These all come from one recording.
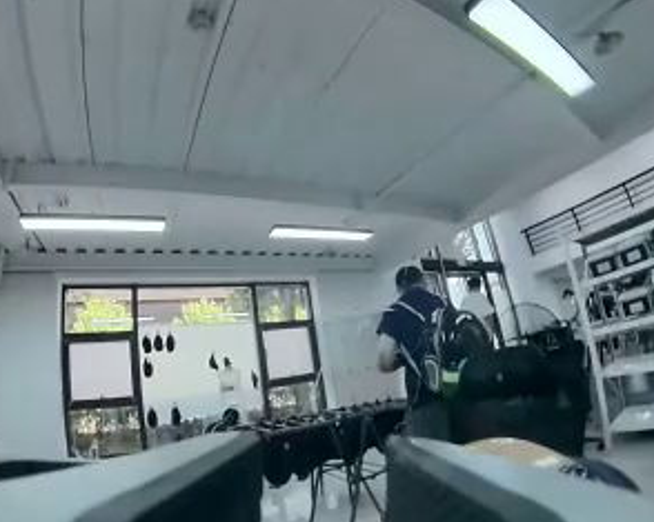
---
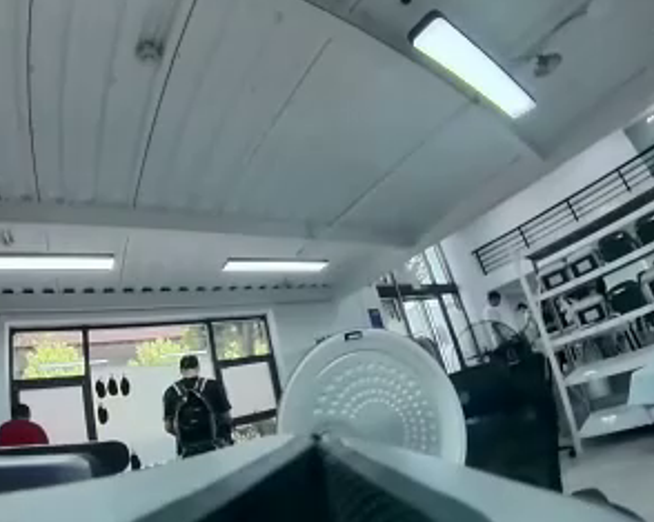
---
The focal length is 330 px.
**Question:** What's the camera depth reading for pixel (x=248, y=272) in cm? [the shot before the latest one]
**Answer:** 465 cm from the camera.

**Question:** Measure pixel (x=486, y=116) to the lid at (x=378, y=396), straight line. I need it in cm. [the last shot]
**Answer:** I'd say 250 cm.

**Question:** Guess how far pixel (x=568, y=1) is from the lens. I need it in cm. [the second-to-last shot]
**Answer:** Maybe 148 cm.

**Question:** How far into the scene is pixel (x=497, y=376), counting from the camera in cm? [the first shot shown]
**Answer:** Its depth is about 108 cm.

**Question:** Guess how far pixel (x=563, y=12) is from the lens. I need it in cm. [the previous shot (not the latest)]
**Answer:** Close to 156 cm.

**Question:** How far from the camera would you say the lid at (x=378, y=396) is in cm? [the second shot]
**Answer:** Looks like 42 cm.

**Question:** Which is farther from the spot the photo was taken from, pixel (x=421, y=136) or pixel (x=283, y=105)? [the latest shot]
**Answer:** The more distant is pixel (x=421, y=136).

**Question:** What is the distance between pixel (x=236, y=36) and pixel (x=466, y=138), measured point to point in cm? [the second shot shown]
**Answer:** Estimated: 204 cm.

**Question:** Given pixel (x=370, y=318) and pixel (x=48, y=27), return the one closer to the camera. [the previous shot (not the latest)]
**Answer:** Closer: pixel (x=48, y=27)

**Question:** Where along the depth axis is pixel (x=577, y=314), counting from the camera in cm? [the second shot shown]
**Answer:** That's 254 cm.

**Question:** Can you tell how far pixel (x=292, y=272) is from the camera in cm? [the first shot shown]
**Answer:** Its depth is about 495 cm.

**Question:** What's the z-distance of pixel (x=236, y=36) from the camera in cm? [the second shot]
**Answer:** That's 151 cm.

